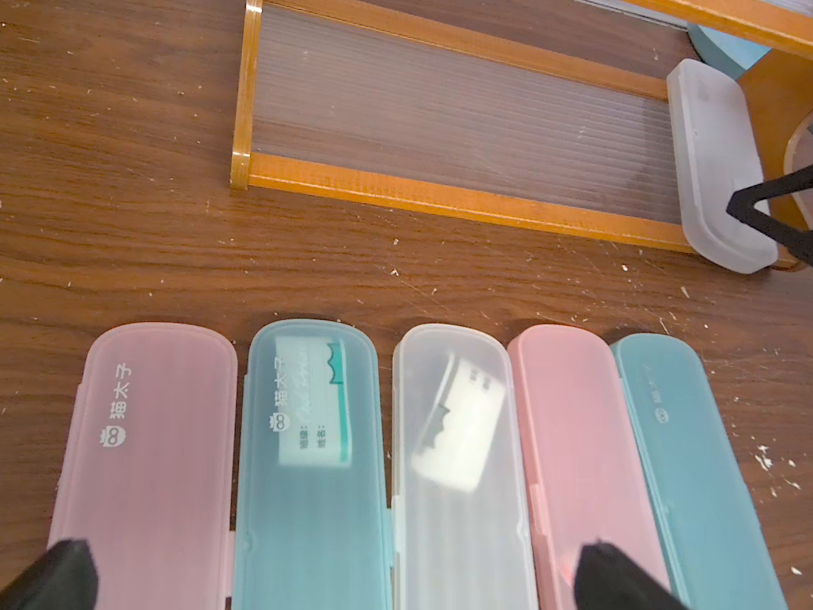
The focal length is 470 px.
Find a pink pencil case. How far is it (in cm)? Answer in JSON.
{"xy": [146, 472], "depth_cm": 22.0}
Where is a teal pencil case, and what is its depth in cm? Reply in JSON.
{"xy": [314, 518], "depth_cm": 23.1}
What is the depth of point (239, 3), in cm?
39.5
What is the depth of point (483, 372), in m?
0.292
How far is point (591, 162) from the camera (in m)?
0.419
